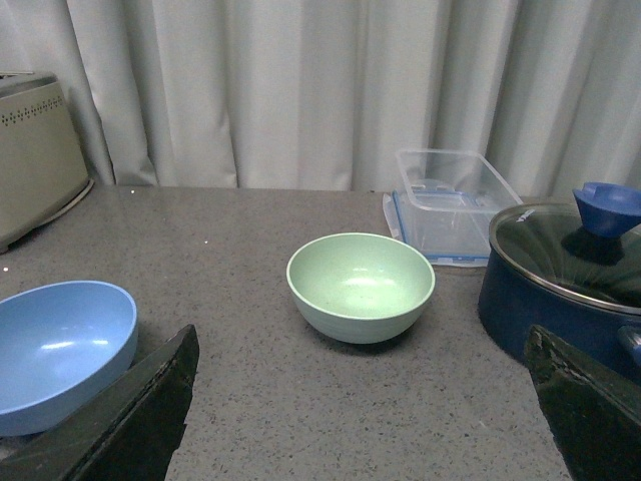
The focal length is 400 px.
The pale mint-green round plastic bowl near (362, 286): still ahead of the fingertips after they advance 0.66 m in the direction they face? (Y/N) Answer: N
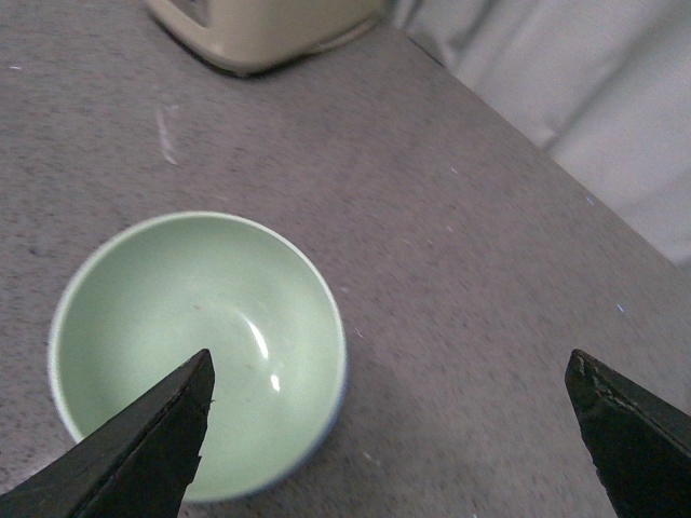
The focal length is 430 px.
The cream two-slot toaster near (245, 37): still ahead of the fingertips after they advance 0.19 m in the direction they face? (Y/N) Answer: Y
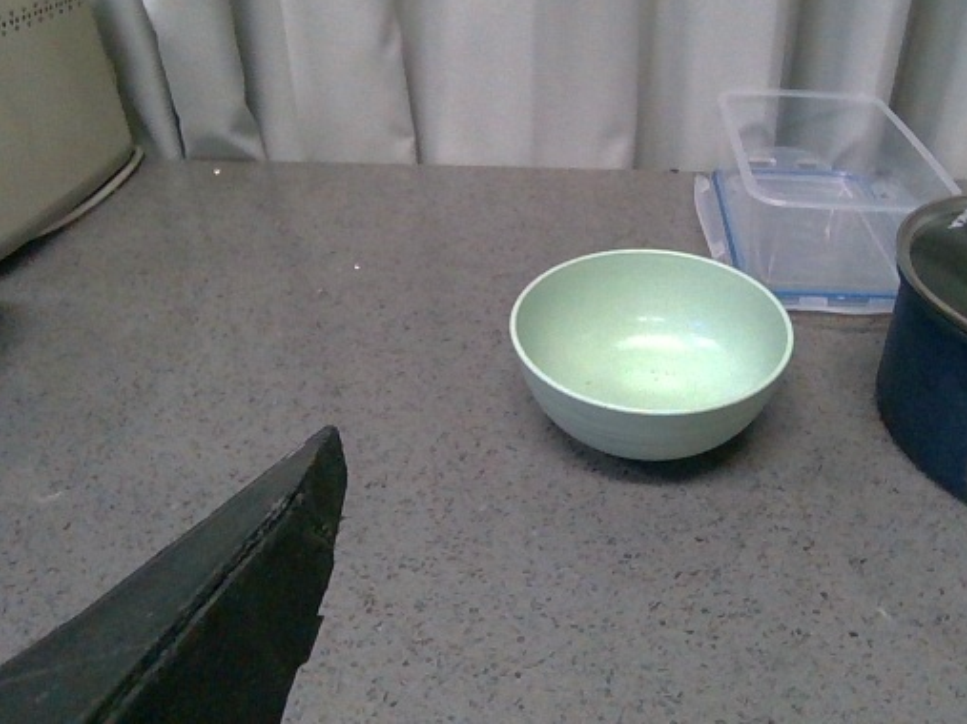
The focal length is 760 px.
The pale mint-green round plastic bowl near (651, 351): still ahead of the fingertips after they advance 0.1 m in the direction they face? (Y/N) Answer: Y
